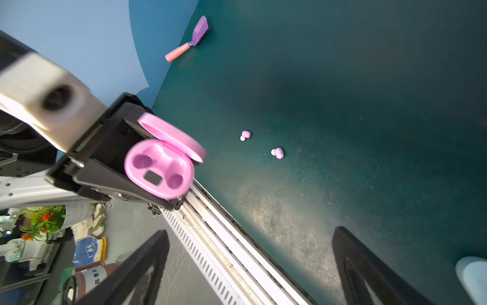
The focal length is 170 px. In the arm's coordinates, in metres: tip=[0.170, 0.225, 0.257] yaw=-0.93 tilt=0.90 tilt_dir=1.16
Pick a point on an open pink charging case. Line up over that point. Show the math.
Open pink charging case: pixel (159, 168)
Where the gripper would land: (319, 205)
Offset right in the picture ≈ -0.077 m
Offset up in the picture ≈ 0.040 m
Picture right, in the arm's axes = (cos(yaw), sin(yaw)) = (cos(-0.93), sin(-0.93)) = (0.598, -0.802)
Picture up, in the arm's axes = (-sin(yaw), cos(yaw)) = (0.802, 0.598)
Move = offset right × picture right + offset up × picture up = -0.077 × (0.598, -0.802) + 0.040 × (0.802, 0.598) = (-0.014, 0.086) m
New position = tip + move = (0.170, 0.225) + (-0.014, 0.086) = (0.156, 0.311) m
Length of the move = √((-0.014)² + 0.086²) = 0.087 m
Lined up to begin with (within 0.02 m)? 0.087 ≥ 0.02, so no
